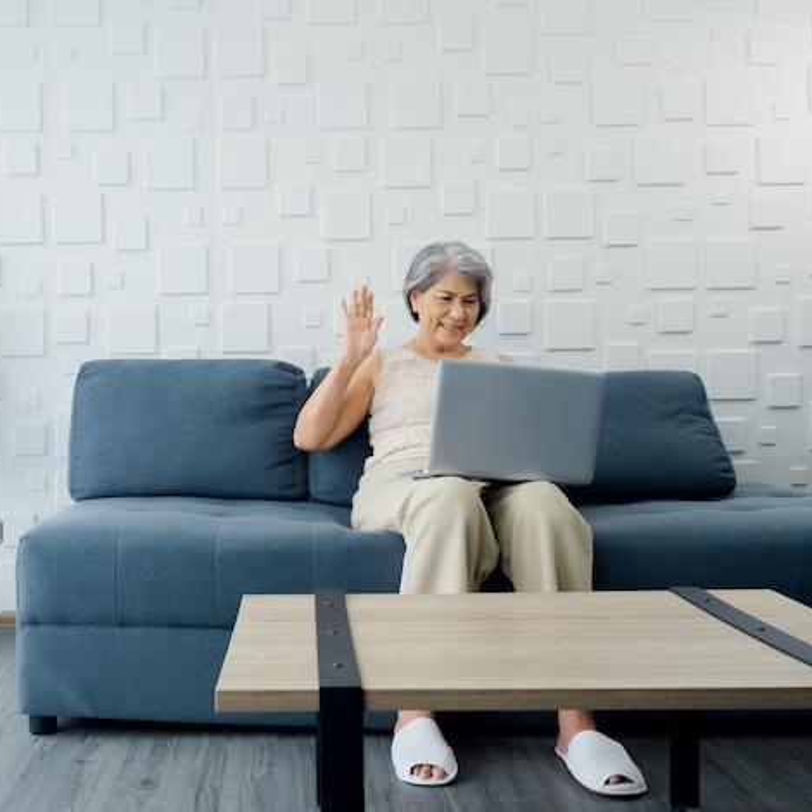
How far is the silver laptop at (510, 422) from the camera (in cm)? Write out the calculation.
Edges: (431, 422), (600, 422)
True span: about 35.1 cm
Span in the image = 600 - 431 = 169 px
Focal length: about 950 px
Depth = focal length * true span / span in the image = 950 * 35.1 / 169 = 197.3 cm
